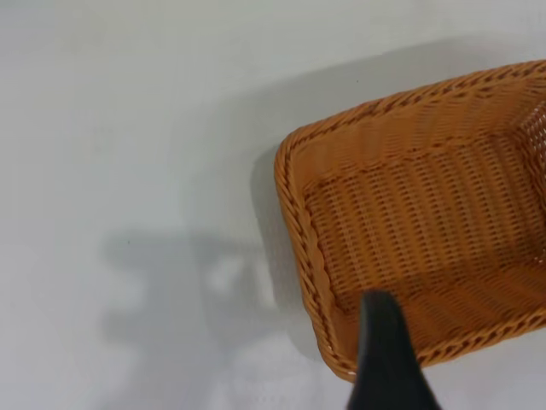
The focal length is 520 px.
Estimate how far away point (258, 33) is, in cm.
51.0
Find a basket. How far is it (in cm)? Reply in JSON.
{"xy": [294, 213], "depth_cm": 40.2}
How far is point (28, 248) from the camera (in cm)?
45.3
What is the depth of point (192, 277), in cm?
47.0
